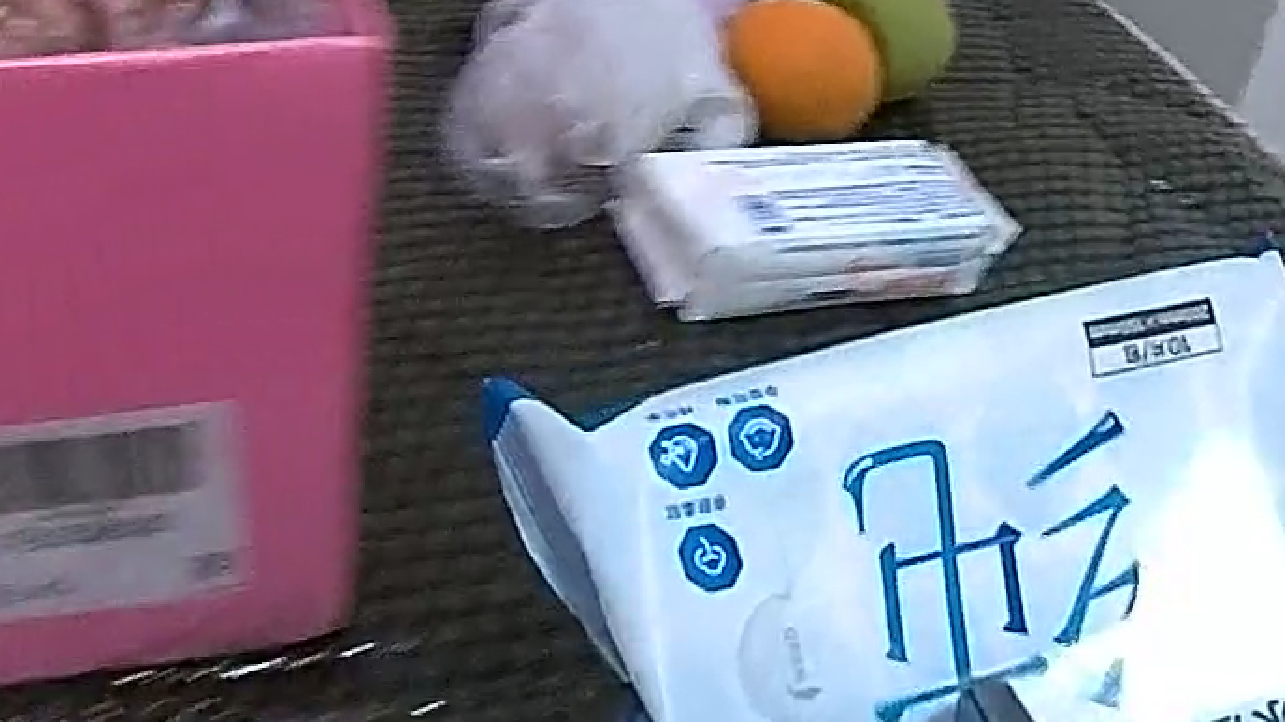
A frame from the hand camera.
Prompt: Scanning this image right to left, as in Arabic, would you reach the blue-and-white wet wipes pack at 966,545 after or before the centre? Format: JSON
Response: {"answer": "before"}

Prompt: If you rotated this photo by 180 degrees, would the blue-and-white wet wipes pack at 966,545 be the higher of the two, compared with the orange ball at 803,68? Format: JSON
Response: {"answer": "yes"}

